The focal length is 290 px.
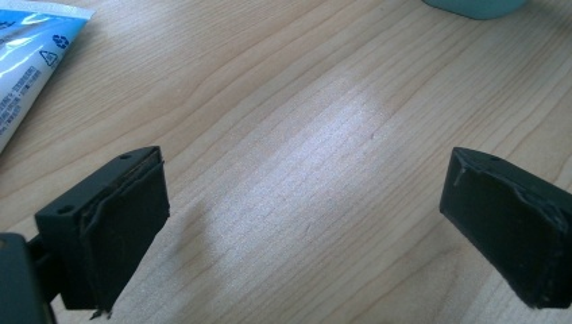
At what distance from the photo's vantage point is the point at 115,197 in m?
0.066

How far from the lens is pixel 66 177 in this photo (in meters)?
0.119

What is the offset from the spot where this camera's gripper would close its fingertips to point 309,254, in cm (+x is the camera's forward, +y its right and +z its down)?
(-0.4, -0.1, 2.8)

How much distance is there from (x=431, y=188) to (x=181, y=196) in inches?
4.02

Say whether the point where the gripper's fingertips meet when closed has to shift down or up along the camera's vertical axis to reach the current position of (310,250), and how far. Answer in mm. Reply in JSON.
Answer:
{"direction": "down", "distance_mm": 27}

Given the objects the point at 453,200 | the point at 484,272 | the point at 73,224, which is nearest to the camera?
the point at 73,224

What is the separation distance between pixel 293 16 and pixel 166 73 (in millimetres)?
75

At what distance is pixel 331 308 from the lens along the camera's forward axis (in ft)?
0.332

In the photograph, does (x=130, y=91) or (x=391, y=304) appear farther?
(x=130, y=91)

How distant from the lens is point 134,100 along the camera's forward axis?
0.445 ft

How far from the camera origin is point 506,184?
68 mm

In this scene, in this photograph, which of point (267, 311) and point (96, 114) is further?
point (96, 114)

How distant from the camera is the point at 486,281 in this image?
10.6 centimetres

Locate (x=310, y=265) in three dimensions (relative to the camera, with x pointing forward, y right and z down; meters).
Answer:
(0.107, 0.010, 0.038)

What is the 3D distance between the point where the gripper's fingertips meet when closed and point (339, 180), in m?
0.015

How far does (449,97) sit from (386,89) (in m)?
0.031

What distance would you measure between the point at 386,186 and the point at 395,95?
0.158 ft

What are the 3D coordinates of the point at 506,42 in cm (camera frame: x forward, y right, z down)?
(15.6, 12.0, -6.4)

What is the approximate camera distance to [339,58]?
149 millimetres

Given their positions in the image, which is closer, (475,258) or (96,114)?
(475,258)

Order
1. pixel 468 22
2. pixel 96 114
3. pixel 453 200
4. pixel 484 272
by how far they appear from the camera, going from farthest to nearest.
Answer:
pixel 468 22 → pixel 96 114 → pixel 484 272 → pixel 453 200

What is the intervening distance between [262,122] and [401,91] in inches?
2.72

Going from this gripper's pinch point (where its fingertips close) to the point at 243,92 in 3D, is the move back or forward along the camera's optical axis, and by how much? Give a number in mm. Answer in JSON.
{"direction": "forward", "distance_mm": 26}

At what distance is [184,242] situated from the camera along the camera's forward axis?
0.359 ft

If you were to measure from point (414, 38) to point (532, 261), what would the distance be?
0.130 m

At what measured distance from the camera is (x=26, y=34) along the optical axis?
0.132 m

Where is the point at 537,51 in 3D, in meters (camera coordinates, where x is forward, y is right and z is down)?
(0.154, 0.134, -0.058)
